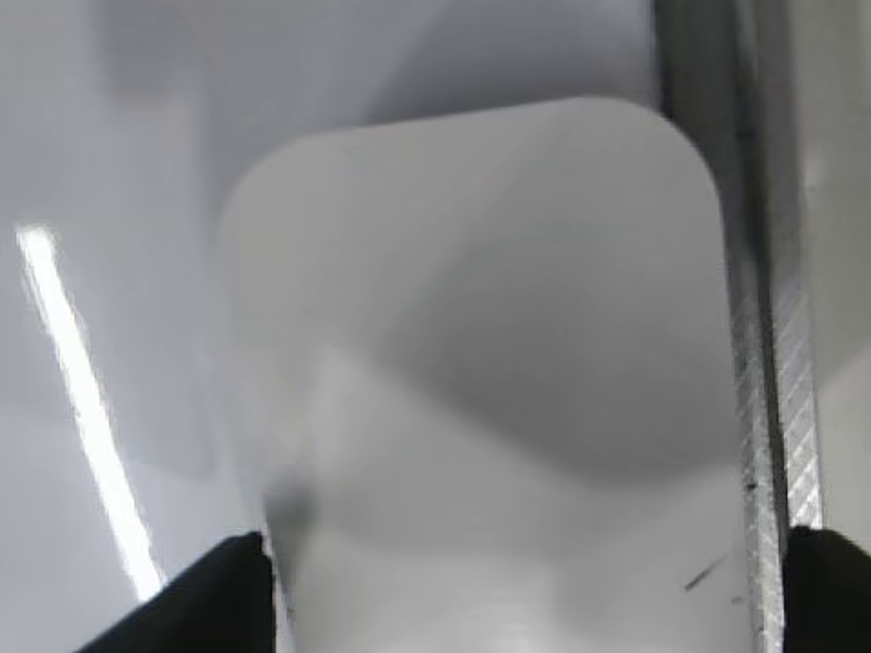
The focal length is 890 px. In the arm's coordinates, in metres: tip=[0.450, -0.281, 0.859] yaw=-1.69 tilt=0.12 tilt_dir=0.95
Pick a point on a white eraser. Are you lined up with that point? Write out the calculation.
White eraser: at (494, 363)
Where the gripper would land: (523, 589)
Error right in the image ≈ -0.004 m
Error up in the image ≈ 0.033 m
Image right, in the arm's axes = (cos(yaw), sin(yaw)) = (cos(-1.69), sin(-1.69)) = (-0.119, -0.993)
Image up, in the arm's axes = (-sin(yaw), cos(yaw)) = (0.993, -0.119)
Move = error right * image right + error up * image up = -0.004 * (-0.119, -0.993) + 0.033 * (0.993, -0.119) = (0.033, 0.000) m
Goal = tip + move = (0.450, -0.281) + (0.033, 0.000) = (0.483, -0.281) m
Length of the move = sqrt(0.033^2 + 0.000^2) = 0.033 m
Lined up (within 0.02 m)? 0.033 >= 0.02, so no
